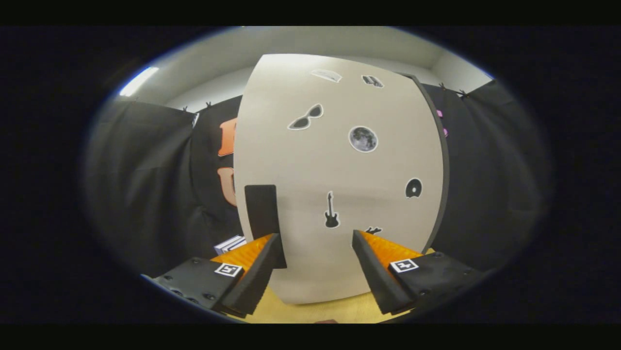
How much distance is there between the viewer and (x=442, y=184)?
0.835 feet

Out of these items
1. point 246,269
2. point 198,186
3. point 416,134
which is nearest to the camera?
point 246,269

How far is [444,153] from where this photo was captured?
0.819 feet

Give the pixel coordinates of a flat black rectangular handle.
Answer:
(262,211)

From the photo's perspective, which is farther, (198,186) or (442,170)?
(198,186)

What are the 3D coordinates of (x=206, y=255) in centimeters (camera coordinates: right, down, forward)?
(-81.4, 64.4, 87.6)

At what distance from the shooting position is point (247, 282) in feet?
0.215

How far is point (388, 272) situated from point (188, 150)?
142.4 cm

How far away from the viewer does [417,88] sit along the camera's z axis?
24.5 centimetres

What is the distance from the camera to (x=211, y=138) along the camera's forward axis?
0.947 metres

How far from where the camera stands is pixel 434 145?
0.247 meters

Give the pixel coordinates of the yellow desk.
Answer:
(335, 311)

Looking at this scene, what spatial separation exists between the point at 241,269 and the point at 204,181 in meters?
1.176

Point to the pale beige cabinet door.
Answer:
[339, 170]

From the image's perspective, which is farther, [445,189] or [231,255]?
[445,189]

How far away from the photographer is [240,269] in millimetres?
73

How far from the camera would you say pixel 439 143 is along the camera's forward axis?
25.0 cm

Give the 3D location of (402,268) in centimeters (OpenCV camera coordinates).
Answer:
(5.1, 5.7, 6.8)

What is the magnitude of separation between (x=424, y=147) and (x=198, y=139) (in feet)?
4.538
